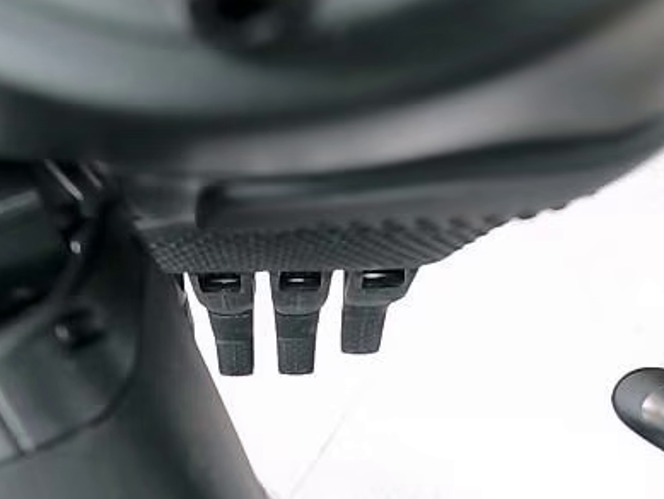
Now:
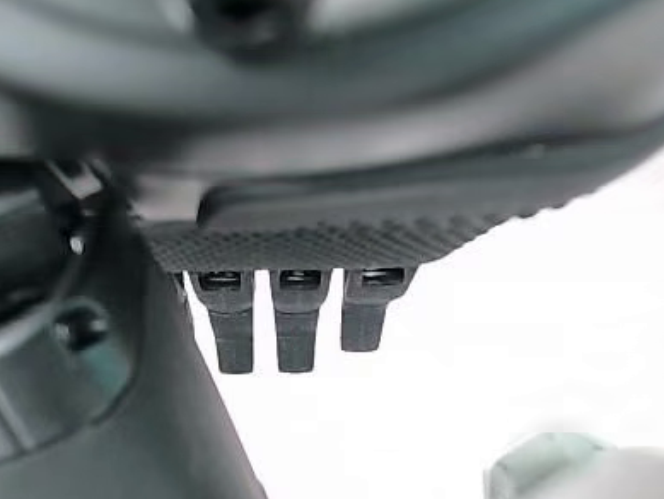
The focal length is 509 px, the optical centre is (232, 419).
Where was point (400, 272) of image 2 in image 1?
on the gripper
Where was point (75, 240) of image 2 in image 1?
on the gripper
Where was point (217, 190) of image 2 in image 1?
on the gripper
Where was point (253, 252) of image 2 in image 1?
on the gripper
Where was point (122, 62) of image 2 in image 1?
on the gripper
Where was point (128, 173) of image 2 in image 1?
on the gripper
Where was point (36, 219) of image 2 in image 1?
on the gripper
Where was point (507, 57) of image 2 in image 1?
on the gripper
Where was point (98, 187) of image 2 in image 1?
on the gripper
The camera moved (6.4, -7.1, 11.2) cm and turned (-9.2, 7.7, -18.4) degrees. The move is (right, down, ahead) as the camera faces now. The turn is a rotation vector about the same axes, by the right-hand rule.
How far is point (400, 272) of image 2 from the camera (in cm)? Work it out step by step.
In image 1: it moves with the camera, so can't triangulate
Depth by eye ~ 11.2 cm
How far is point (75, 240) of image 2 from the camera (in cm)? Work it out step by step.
In image 1: it moves with the camera, so can't triangulate
Depth by eye ~ 5.5 cm
